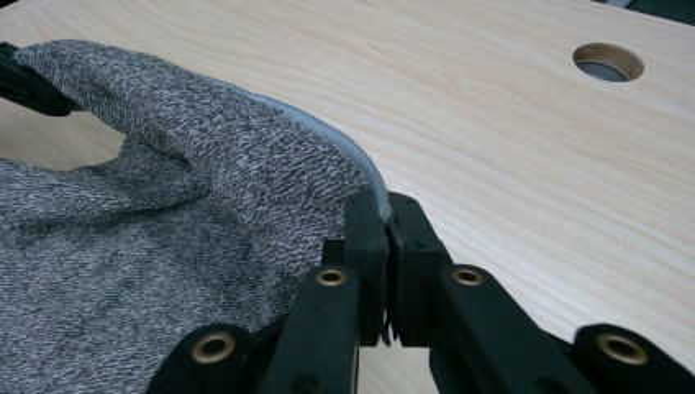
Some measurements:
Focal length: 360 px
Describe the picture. A black gripper pinches the edged border of a fuzzy grey cloth over a light wooden table with a round hole in it, while another black object touches the cloth at the left.
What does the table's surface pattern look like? It has a pale, streaky wood-grain pattern.
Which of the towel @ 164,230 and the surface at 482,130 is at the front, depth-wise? towel @ 164,230
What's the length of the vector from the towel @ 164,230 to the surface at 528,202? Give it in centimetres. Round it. 22
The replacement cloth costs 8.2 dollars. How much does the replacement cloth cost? The replacement cloth costs 8.2 dollars.
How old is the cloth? I can't tell the cloth's age from a photo.
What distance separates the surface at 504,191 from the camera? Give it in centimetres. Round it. 22
